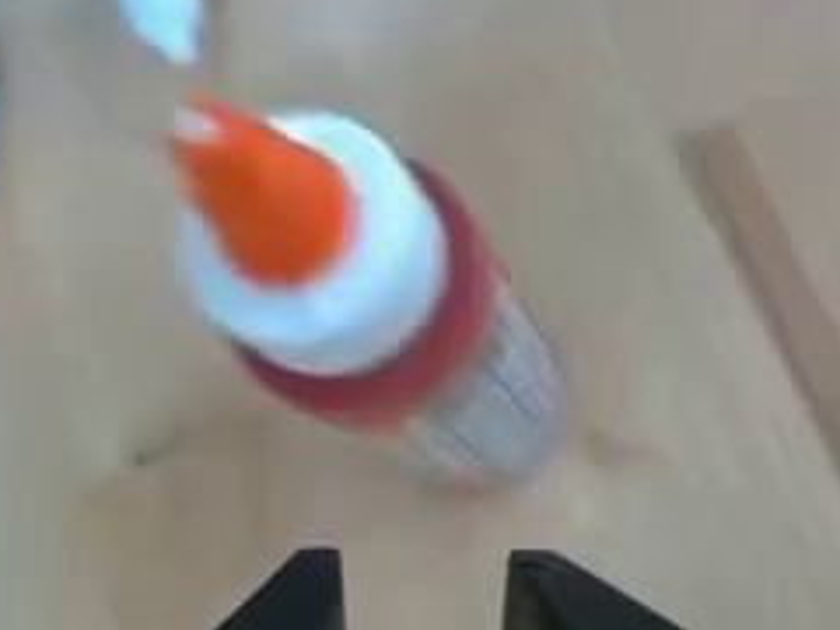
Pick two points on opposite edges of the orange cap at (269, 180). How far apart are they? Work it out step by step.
Actual size ≈ 1.3 cm
Opposite edges: (207, 219), (317, 151)
Size in the image = √((317 - 207)² + (219 - 151)²) = 129 px
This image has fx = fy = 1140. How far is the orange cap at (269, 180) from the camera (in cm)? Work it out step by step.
Distance from the camera = focal length · actual size / size in the image = 1140 · 1.3 / 129 = 11.5 cm
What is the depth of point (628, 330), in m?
0.206
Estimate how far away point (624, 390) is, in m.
0.204
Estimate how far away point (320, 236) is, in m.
0.119
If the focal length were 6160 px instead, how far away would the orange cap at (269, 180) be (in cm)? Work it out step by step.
Distance from the camera = focal length · actual size / size in the image = 6160 · 1.3 / 129 = 62.1 cm
